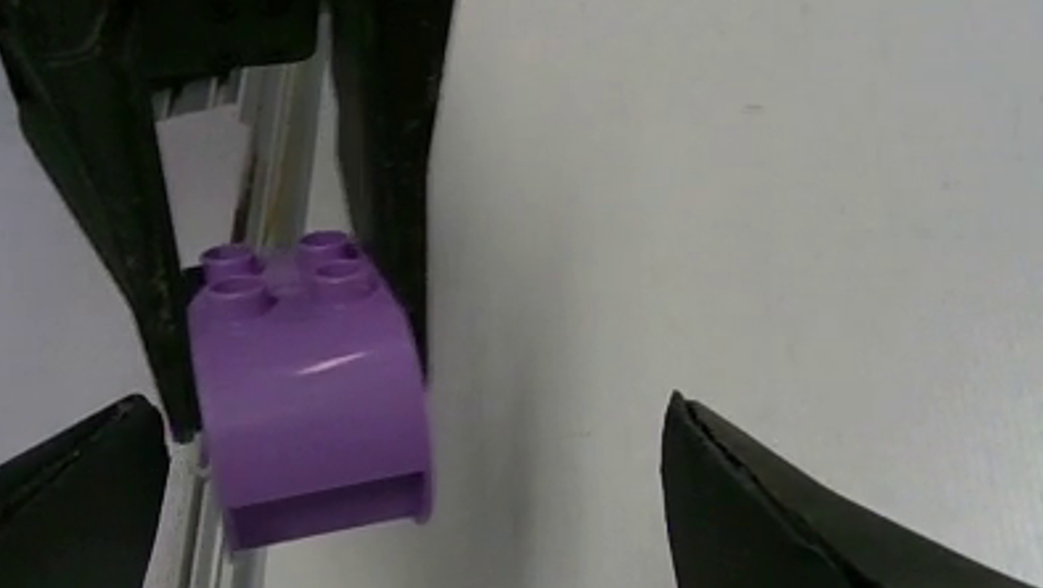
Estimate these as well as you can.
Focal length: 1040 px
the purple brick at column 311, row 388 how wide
31 mm.
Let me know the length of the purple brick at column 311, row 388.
47 mm.
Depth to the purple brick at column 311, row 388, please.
149 mm.
